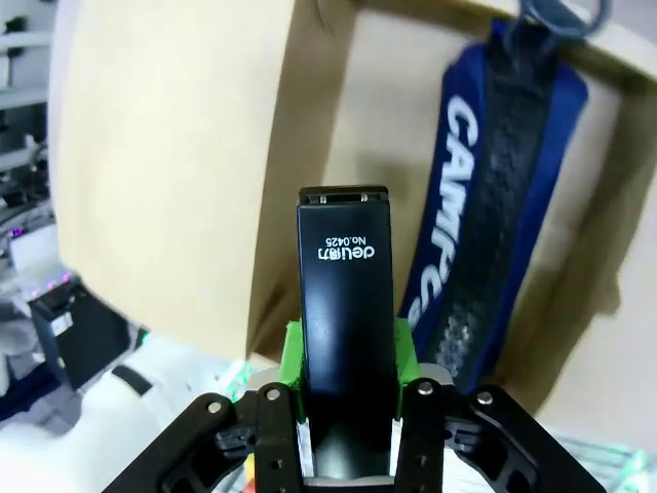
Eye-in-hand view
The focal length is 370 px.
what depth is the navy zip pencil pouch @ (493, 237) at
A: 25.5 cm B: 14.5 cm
B
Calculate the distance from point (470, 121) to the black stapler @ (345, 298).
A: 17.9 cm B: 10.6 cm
B
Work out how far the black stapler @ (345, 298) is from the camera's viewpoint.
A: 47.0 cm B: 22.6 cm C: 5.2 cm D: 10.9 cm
D
